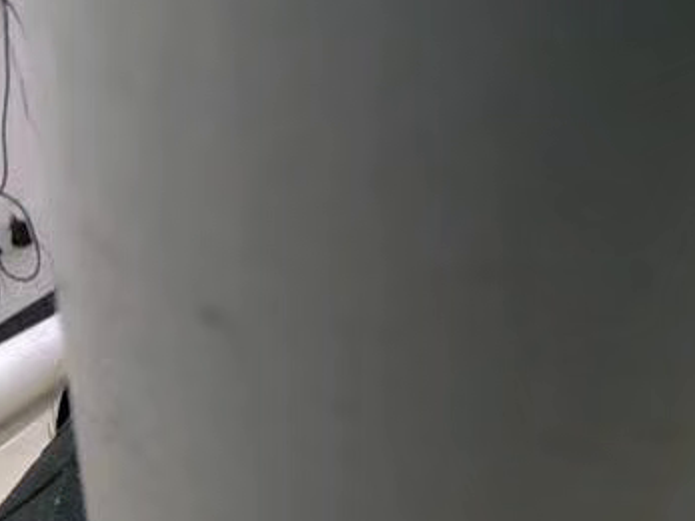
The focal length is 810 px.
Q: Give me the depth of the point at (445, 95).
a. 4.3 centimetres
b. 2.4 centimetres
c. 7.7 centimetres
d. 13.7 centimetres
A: a.
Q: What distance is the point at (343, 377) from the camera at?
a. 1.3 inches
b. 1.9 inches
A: b.
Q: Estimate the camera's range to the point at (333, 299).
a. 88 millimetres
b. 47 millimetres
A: b.
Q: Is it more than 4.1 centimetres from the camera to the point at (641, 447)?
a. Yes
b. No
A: a.
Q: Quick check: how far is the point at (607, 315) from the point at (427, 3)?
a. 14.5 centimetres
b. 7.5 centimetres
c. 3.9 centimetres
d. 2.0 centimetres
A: d.
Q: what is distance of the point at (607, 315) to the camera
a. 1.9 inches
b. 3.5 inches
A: a.
